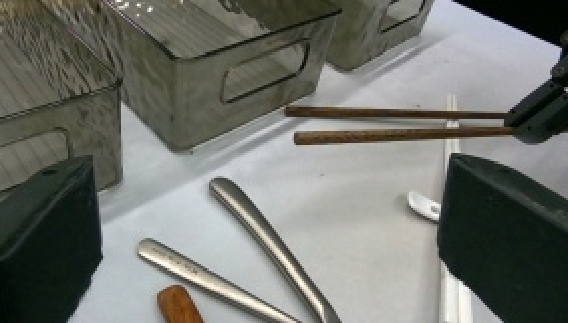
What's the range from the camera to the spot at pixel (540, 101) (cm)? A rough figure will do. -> The spot at pixel (540, 101) sits about 31 cm away.
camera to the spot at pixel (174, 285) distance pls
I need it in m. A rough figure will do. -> Estimated at 0.22 m.
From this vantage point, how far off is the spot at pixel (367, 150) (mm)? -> I'd estimate 343 mm.
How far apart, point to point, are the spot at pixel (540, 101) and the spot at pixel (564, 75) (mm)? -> Looks like 21 mm.
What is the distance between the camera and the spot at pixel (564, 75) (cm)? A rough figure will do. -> 30 cm, roughly.
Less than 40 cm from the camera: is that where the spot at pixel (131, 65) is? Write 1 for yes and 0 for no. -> 1
